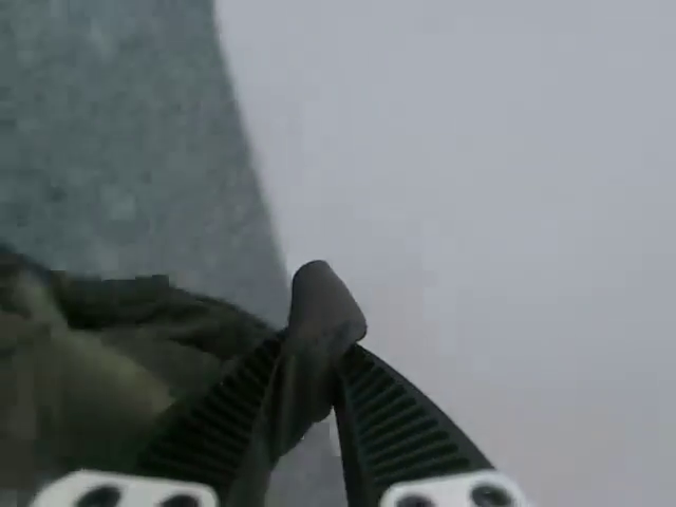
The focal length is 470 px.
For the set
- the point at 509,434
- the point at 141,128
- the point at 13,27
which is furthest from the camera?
the point at 509,434

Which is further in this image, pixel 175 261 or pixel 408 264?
pixel 408 264

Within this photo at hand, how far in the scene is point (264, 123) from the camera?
42.2 centimetres

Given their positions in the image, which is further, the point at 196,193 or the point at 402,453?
the point at 196,193

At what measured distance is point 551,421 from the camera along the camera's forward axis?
36.5cm

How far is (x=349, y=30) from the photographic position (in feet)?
1.21

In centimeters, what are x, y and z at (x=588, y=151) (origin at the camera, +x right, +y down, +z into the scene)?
(14.9, -6.4, 29.7)

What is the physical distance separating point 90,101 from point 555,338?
0.36m

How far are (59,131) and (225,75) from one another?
15.7 cm

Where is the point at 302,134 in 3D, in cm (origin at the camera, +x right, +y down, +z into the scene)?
(-3.9, -10.3, 41.1)

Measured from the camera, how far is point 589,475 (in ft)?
1.18

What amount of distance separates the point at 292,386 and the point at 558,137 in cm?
26.3

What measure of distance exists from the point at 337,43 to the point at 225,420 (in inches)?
13.60

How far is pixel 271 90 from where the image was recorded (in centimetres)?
41.2

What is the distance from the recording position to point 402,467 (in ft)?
0.27

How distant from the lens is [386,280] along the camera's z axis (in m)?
0.41

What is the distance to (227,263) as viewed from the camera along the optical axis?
1.279 feet

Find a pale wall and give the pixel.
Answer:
(475, 158)
